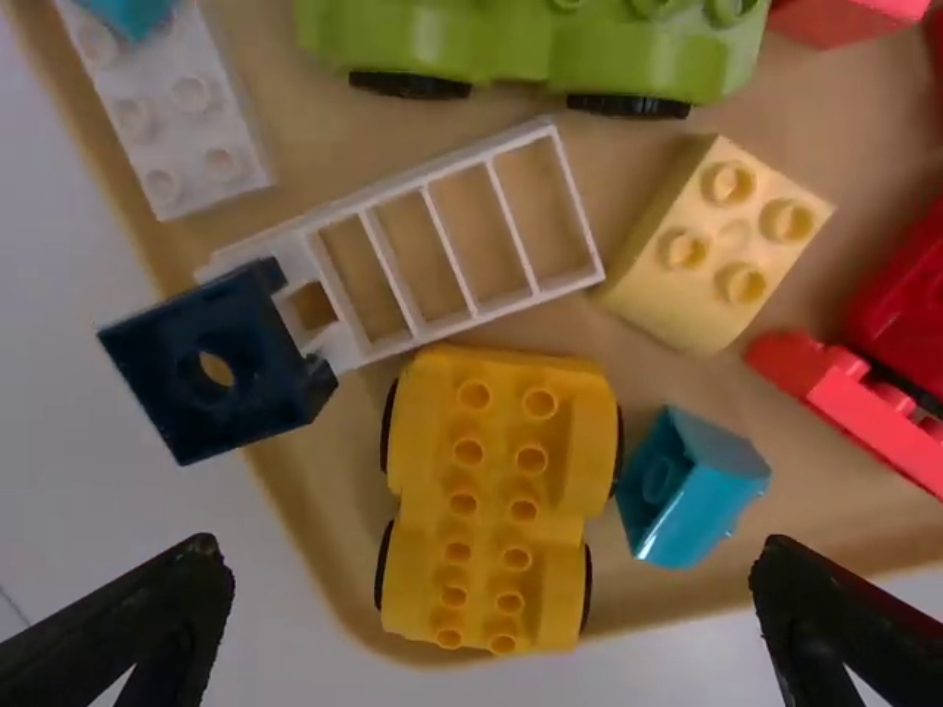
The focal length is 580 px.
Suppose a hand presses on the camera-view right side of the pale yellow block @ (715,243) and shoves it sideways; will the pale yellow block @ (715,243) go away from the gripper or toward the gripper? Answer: Toward the gripper
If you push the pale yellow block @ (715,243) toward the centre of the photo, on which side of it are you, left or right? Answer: Right
